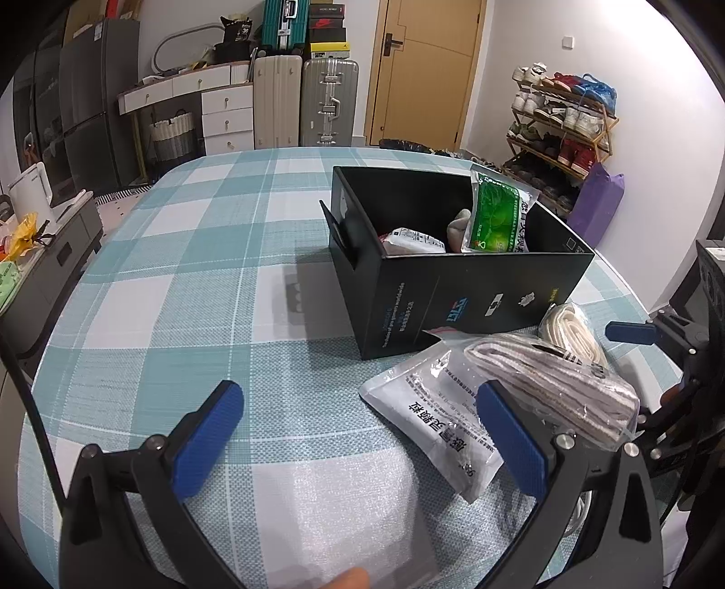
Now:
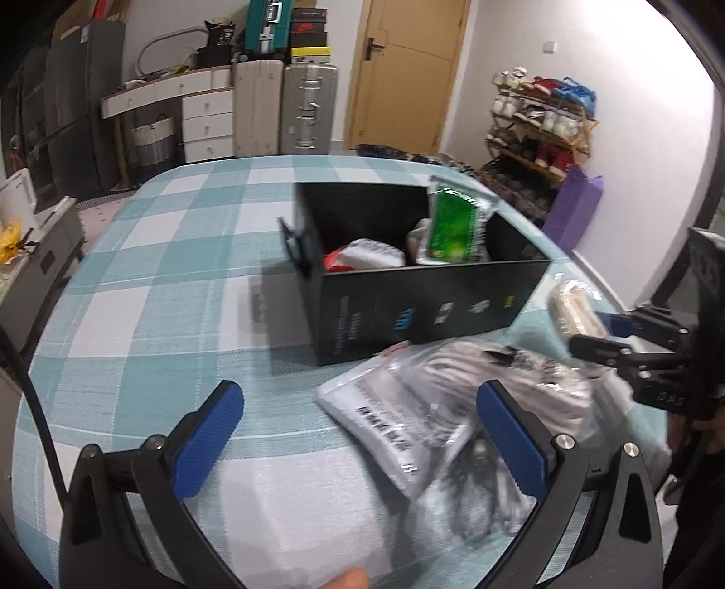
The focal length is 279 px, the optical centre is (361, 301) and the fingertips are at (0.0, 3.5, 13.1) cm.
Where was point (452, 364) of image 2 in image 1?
[507, 356]
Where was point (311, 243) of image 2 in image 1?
[358, 228]
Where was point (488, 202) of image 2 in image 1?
[528, 194]
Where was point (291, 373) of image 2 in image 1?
[334, 367]
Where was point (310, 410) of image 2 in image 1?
[356, 408]
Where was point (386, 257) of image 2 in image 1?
[430, 246]
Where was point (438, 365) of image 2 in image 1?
[492, 357]
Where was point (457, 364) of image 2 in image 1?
[512, 356]
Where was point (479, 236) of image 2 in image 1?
[521, 228]
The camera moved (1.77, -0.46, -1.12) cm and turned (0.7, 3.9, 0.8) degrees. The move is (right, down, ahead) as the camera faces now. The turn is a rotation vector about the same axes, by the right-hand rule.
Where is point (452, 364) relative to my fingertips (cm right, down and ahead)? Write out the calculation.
Same point in image 1: (507, 356)
Lens distortion: too large to triangulate
Depth by eye ~ 13.8 cm
Right of the camera ~ 4.8 cm
Down from the camera ~ 3.3 cm
Offset = (right, down, depth) - fingertips = (4.8, 3.3, 13.8) - (0.0, 3.5, 13.1) = (4.8, -0.2, 0.7) cm
Between the fingers? maybe
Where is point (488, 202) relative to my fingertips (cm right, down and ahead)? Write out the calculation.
Same point in image 1: (528, 194)
Lens distortion: too large to triangulate
Depth by eye ~ 22.3 cm
Right of the camera ~ 11.6 cm
Down from the camera ~ -9.0 cm
Offset = (right, down, depth) - fingertips = (11.6, -9.0, 22.3) - (0.0, 3.5, 13.1) = (11.6, -12.5, 9.2) cm
Between the fingers? no
